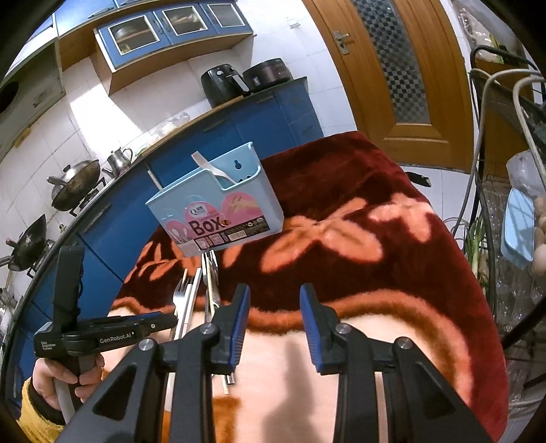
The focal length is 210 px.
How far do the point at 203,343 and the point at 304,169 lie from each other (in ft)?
1.236

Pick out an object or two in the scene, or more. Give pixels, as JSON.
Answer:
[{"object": "fork", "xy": [210, 167]}]

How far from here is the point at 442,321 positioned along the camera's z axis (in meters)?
0.113

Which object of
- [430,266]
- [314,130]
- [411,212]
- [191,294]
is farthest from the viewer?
[314,130]

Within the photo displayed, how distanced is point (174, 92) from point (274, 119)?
0.739 meters

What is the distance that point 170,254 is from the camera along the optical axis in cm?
40.4

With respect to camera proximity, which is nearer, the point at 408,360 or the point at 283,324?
the point at 408,360

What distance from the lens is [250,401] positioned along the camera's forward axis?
0.132m

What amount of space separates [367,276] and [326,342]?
0.398ft

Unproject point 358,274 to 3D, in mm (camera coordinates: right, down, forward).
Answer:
(80, 35, 183)

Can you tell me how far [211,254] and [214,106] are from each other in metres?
1.245

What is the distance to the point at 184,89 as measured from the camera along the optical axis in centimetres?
109.2

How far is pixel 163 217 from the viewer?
11.88 inches

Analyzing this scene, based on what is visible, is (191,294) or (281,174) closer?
(191,294)

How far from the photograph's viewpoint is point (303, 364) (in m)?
0.143

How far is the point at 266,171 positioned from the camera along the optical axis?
18.60 inches

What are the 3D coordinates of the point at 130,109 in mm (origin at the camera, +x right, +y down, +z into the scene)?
(-883, -785, 884)

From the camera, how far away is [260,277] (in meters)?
0.234
